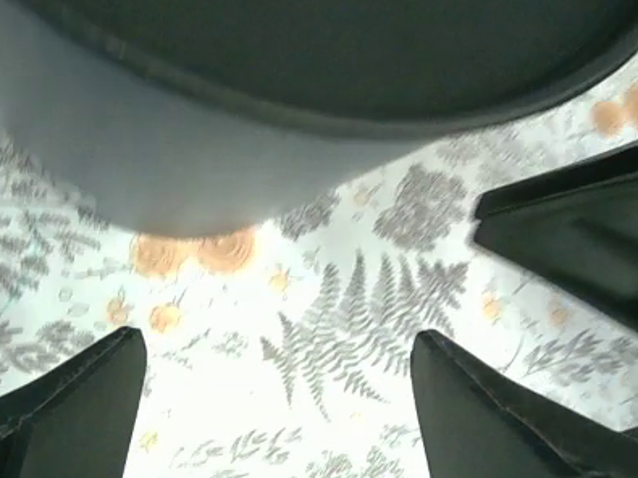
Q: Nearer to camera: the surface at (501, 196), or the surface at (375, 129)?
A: surface at (375, 129)
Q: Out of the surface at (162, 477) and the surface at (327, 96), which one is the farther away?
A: surface at (162, 477)
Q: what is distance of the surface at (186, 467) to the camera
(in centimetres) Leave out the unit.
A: 35.9
